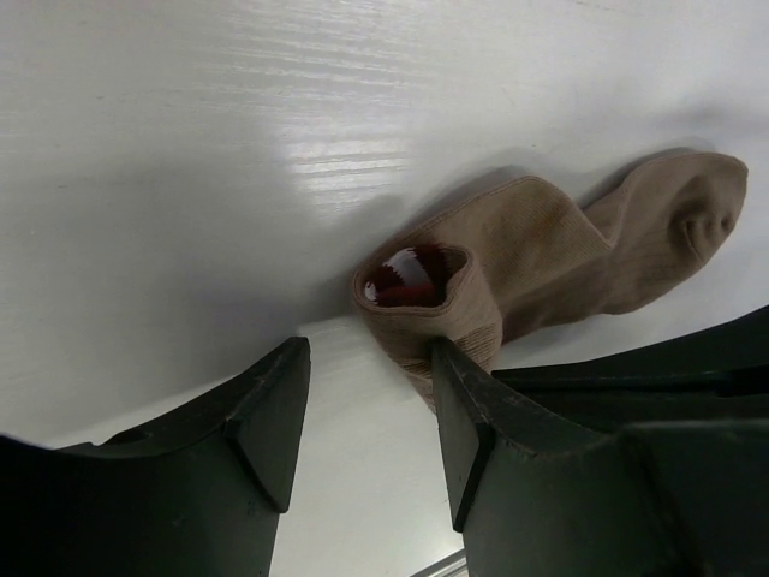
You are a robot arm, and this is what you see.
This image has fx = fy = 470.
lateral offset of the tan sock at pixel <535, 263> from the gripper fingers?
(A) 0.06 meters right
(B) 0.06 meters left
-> (A)
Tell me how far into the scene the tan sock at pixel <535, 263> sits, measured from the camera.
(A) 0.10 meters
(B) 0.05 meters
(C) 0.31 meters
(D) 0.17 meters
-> (D)
